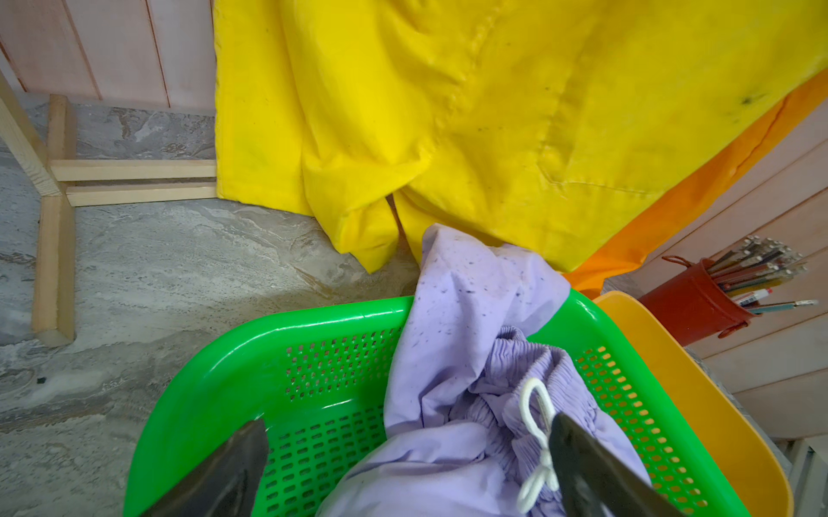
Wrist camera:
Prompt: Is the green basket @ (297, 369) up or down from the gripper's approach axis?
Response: down

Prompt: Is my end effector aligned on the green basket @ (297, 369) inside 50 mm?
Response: nope

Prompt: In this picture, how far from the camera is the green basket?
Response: 203 mm

